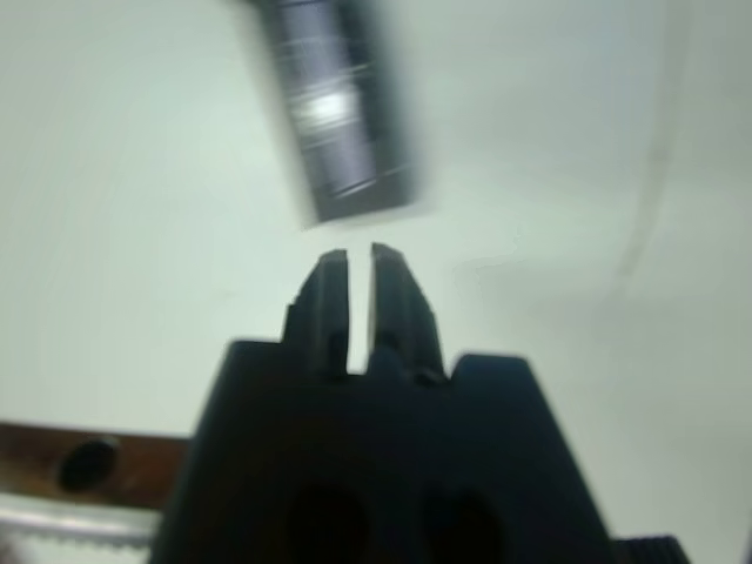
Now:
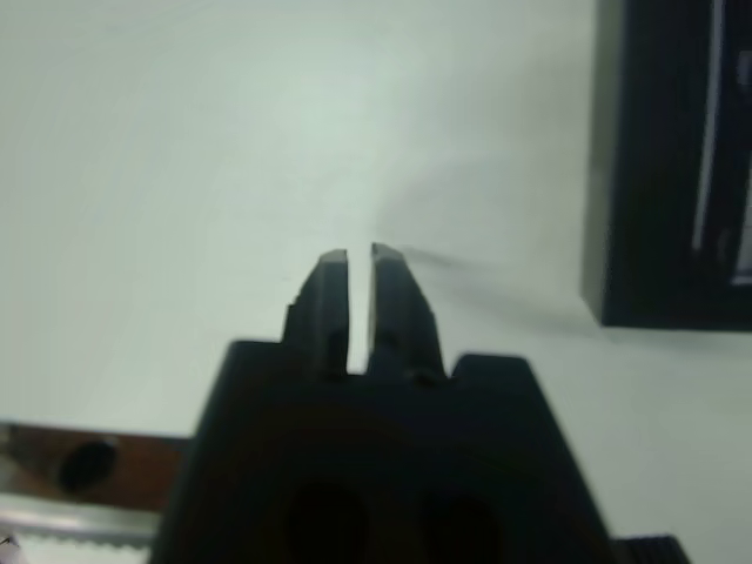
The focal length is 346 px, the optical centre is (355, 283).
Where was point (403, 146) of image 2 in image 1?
[220, 159]
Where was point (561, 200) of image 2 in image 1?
[296, 176]
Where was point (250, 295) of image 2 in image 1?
[155, 263]
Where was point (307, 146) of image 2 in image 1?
[171, 165]
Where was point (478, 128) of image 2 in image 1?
[252, 145]
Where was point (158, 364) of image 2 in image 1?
[101, 330]
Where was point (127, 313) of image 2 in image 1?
[74, 296]
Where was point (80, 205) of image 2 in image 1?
[33, 225]
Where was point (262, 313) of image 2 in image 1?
[164, 273]
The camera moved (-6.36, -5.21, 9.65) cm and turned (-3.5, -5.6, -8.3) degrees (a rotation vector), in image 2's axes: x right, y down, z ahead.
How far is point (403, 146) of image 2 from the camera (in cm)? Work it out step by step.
In image 1: (220, 159)
Lens distortion: small
With the camera's turn undone = (220, 159) rotated by (3.5, 5.6, 8.3) degrees = (275, 123)
Shift in x = 275 - 403 = -128 px
Pixels from centre = 275 - 355 = -80 px
Depth = (focal length × move right - pixels from centre × move ahead) / shift = (346 × (-6.36) - (-80) × 9.65) / (-128) = (-2200.56 - (-772)) / (-128) = -1428.56 / (-128) = 11.2 cm
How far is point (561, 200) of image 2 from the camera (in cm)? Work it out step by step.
In image 1: (296, 176)
Lens distortion: small
With the camera's turn undone = (296, 176) rotated by (3.5, 5.6, 8.3) degrees = (347, 148)
Shift in x = 347 - 561 = -214 px
Pixels from centre = 347 - 355 = -8 px
Depth = (focal length × move right - pixels from centre × move ahead) / shift = (346 × (-6.36) - (-8) × 9.65) / (-214) = (-2200.56 - (-77.2)) / (-214) = -2123.36 / (-214) = 9.9 cm
